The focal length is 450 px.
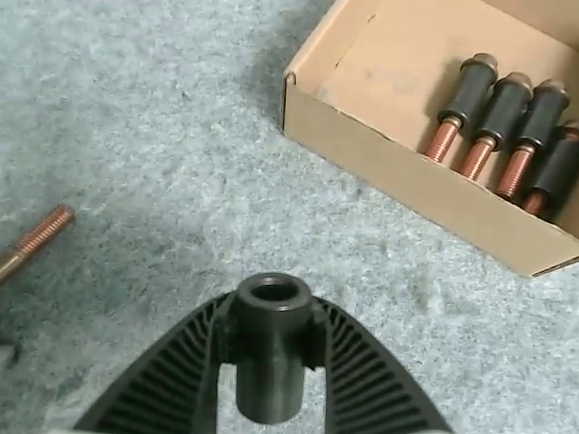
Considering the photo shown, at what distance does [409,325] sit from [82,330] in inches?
5.89

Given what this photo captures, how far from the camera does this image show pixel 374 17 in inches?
10.65

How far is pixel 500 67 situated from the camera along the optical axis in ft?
0.868

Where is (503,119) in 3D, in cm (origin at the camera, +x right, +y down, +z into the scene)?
(11.1, -5.1, 23.4)

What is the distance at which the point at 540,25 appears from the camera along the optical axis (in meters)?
0.272

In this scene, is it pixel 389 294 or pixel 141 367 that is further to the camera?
pixel 389 294

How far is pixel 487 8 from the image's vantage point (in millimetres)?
279

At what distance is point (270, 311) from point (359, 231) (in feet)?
0.409

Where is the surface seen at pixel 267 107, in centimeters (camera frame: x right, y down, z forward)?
(-1.2, -6.0, 24.8)

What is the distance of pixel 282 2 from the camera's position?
27.4 cm

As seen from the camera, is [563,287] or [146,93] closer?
[563,287]

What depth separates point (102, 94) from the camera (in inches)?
9.66

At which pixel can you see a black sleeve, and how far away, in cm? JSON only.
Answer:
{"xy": [269, 346], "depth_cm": 11.3}

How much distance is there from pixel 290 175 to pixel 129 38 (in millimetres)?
123

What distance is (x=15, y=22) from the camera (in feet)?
0.848

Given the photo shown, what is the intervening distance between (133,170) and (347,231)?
113 millimetres

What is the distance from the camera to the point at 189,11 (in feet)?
0.878

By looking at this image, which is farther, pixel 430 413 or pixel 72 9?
pixel 72 9
